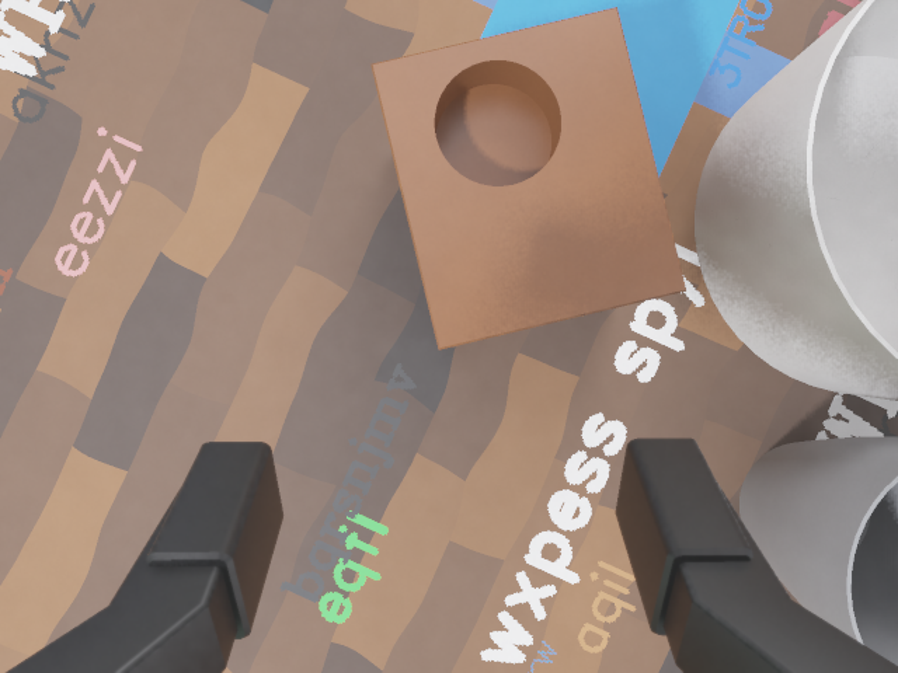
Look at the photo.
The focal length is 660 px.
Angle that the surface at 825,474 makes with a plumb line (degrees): 7
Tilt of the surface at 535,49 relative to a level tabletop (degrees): 0
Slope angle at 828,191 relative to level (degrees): 0
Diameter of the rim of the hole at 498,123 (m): 0.033
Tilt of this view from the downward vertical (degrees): 1
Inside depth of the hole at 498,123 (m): 0.016
